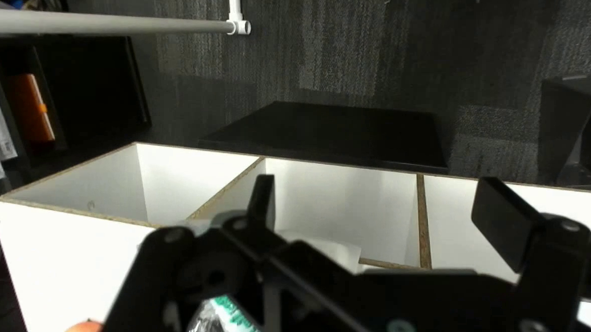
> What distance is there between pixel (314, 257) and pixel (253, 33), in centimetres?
Straight line: 115.6 cm.
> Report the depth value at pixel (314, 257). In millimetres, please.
Pixel (314, 257) sits about 92 mm away.
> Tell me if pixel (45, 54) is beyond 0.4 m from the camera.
Yes
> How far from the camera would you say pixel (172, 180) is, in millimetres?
The depth is 806 mm.
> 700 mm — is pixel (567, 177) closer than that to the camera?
No
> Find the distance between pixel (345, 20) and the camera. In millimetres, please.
Pixel (345, 20) sits about 1061 mm away.
